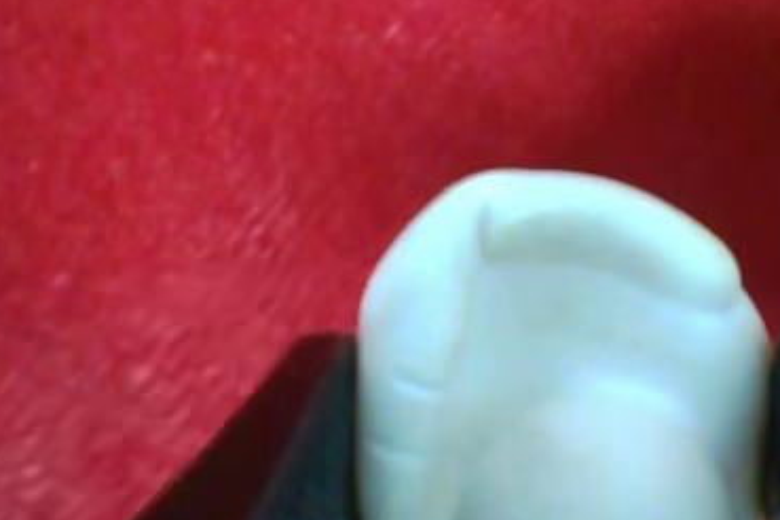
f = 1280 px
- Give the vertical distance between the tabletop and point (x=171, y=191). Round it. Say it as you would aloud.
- zero centimetres
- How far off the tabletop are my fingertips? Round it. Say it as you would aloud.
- five centimetres
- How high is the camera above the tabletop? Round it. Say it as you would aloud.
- seventeen centimetres
